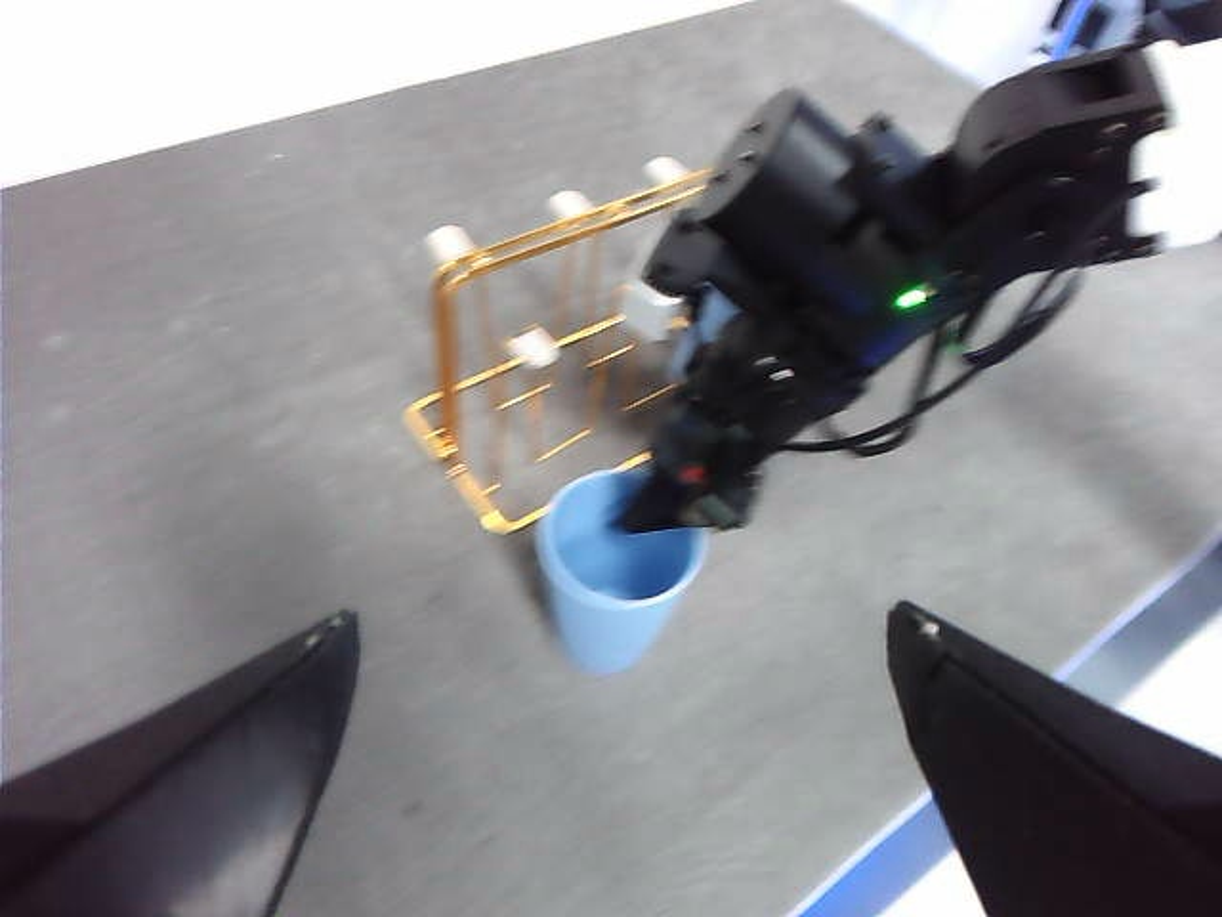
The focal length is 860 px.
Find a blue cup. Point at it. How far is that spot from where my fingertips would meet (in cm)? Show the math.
Where the fingertips would meet: at (624, 634), depth ~ 13.3 cm
Blue cup: at (596, 564), depth ~ 50.5 cm
Forward = object depth - fingertip depth = 50.5 - 13.3 = 37.2 cm
Right of the fingertips ~ -1.7 cm
Down from the fingertips ~ 3.5 cm
Straight-line distance = sqrt(forward**2 + right**2 + down**2) = sqrt(37.2**2 + (-1.7)**2 + 3.5**2) = 37.4 cm
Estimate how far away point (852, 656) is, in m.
0.530
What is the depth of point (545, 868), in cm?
44.0
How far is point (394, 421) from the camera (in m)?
0.607
